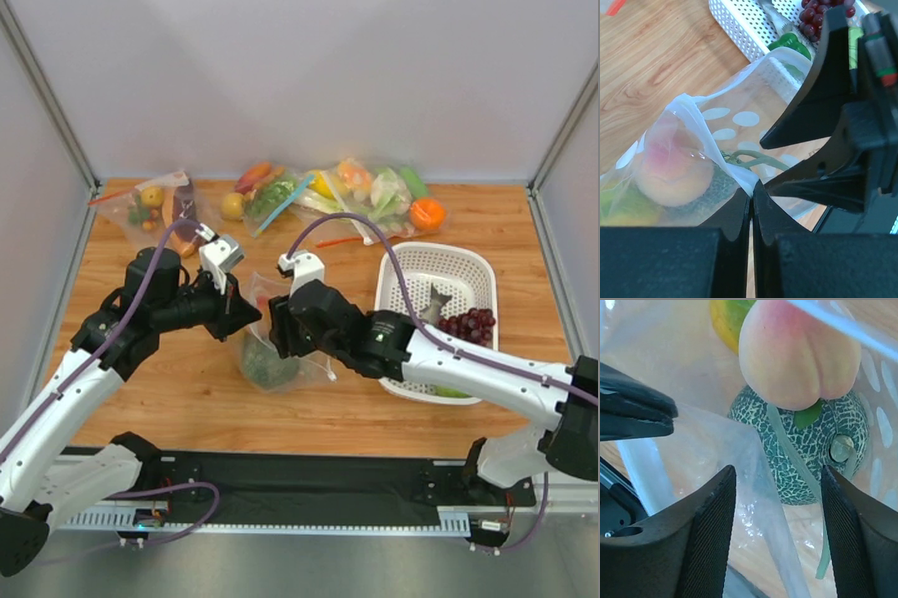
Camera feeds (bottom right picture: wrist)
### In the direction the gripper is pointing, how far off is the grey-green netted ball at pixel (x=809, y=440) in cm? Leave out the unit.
5.0

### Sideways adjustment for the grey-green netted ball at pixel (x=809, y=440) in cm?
2.0 to the right

